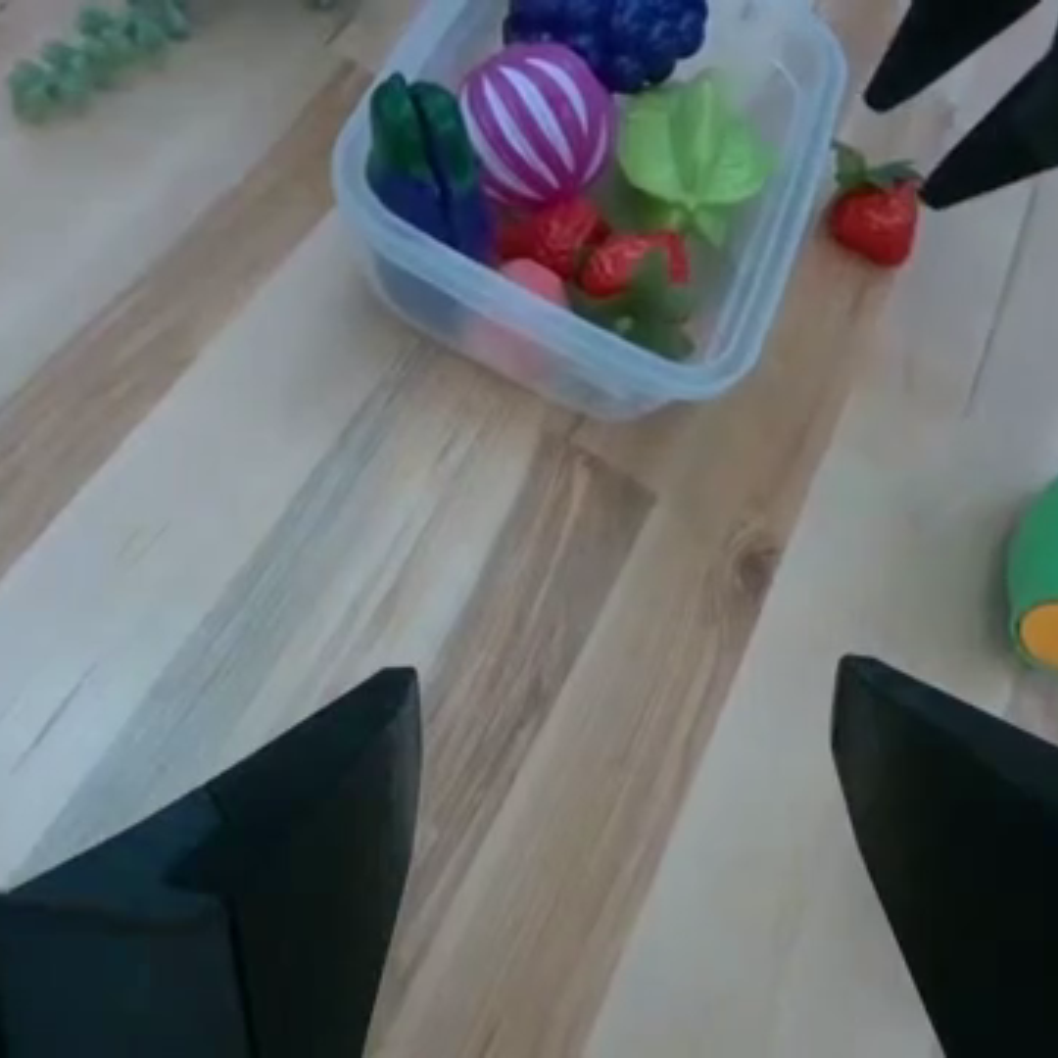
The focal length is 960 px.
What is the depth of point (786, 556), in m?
0.297
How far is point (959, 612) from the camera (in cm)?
31.0
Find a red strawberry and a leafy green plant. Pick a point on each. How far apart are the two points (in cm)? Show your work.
Red strawberry: pixel (606, 268), depth ≈ 26.2 cm
Leafy green plant: pixel (692, 151), depth ≈ 28.8 cm
Gap in the image plane ≈ 5.1 cm
Depth gap = 28.8 − 26.2 = 2.6 cm
Straight-line distance = √(gap in the image plane² + depth gap²) = √(5.1² + 2.6²) = 5.7 cm
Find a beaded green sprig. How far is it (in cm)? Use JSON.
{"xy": [77, 72], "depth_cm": 27.6}
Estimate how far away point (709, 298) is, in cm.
29.3
